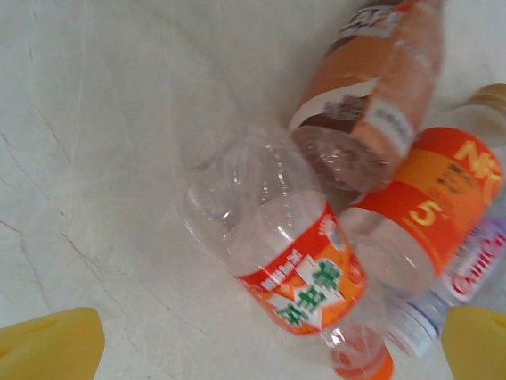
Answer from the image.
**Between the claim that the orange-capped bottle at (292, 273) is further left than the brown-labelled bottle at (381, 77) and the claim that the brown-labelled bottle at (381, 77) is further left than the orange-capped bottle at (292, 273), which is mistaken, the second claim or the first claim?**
the second claim

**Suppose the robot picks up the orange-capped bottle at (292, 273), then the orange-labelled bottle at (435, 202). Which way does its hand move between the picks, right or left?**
right

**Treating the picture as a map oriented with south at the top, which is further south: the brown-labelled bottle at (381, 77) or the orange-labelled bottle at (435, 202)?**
the brown-labelled bottle

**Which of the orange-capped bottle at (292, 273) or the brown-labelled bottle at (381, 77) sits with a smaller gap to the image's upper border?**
the brown-labelled bottle

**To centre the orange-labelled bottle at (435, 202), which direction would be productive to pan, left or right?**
right

